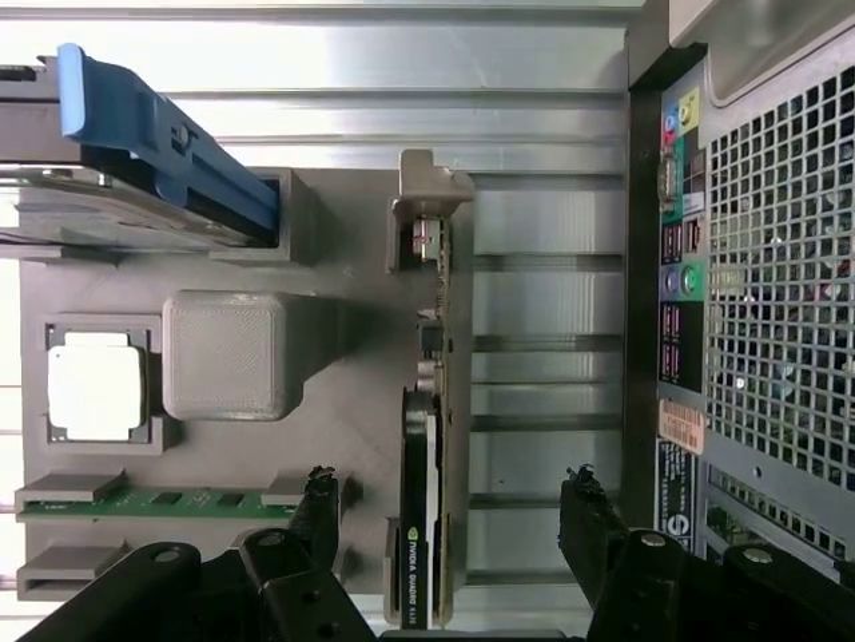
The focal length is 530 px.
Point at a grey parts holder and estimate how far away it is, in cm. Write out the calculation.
Location: (242, 351)
Edges: (251, 420), (254, 293)
Apparent span = sqrt((254 - 251)^2 + (420 - 293)^2) = 127 px
True span: about 2.8 cm
Depth = focal length * true span / apparent span = 530 * 2.8 / 127 = 11.7 cm
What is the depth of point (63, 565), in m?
0.237
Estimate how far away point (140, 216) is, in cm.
14.4
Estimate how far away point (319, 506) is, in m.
0.123
